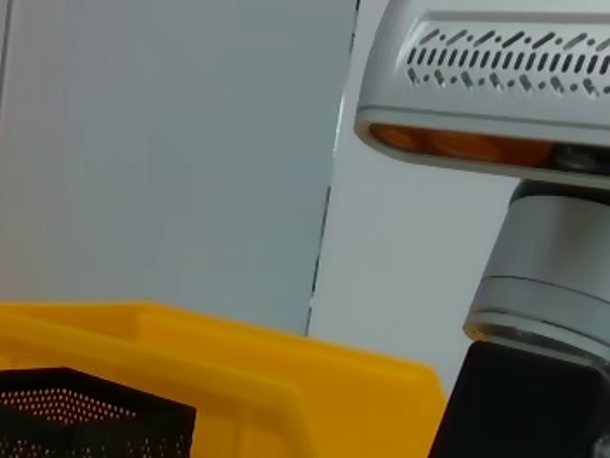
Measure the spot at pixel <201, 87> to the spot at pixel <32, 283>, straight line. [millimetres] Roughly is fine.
Around 204 mm.

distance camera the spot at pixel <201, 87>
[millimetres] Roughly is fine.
Close to 742 mm.

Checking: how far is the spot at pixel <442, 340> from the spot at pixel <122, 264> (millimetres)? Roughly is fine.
Around 335 mm, point to point.

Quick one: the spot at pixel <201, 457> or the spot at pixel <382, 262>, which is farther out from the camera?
Looks like the spot at pixel <382, 262>.

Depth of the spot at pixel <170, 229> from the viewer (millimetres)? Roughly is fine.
Maybe 730 mm.

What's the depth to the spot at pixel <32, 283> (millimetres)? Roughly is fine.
Around 613 mm.

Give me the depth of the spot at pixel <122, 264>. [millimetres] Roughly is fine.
Depth: 687 mm.

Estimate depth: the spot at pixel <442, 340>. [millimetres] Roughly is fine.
Around 911 mm.

